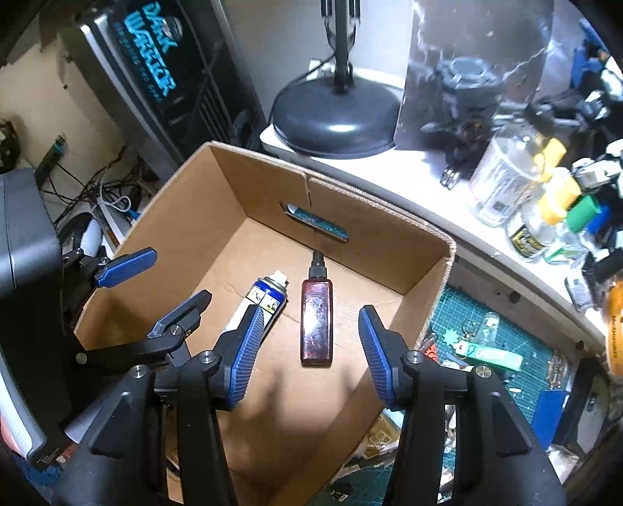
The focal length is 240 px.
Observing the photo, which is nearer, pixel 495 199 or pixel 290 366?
pixel 495 199

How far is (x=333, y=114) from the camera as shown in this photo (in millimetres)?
209

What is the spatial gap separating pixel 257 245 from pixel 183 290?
5.09 inches

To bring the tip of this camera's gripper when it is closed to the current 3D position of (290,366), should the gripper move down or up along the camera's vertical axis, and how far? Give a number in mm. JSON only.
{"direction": "down", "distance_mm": 104}

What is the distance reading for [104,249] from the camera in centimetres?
39.9

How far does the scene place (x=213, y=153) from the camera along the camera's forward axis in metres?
0.248

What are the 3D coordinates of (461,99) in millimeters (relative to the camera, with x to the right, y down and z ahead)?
(102, -101, 113)

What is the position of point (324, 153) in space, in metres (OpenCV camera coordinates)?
(0.014, -0.092, 0.214)

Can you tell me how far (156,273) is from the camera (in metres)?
0.249

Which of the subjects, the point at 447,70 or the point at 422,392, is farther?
the point at 447,70

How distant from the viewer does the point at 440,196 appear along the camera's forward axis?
18.4 cm

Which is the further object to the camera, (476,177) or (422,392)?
(476,177)

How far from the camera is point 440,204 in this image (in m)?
0.182

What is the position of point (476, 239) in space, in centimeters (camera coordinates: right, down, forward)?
(14.3, -1.0, 16.9)

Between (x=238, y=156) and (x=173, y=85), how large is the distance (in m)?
0.134

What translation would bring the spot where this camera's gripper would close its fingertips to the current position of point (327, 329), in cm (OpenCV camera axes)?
(1.9, 4.9, 12.2)

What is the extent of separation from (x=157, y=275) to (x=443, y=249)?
303mm

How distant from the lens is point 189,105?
23.5 cm

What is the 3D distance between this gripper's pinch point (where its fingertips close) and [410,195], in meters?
0.134

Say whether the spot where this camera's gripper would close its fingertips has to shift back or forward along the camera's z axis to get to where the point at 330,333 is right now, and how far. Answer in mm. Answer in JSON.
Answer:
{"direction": "forward", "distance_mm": 122}

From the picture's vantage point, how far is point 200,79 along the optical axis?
225 mm

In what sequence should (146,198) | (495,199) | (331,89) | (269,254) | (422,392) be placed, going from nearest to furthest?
(422,392) < (495,199) < (331,89) < (269,254) < (146,198)

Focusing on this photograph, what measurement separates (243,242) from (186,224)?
0.103 metres

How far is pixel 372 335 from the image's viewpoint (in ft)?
0.304

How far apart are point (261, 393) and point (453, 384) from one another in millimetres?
258

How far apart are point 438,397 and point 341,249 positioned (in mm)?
234

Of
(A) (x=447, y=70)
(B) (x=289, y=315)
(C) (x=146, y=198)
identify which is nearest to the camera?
(A) (x=447, y=70)
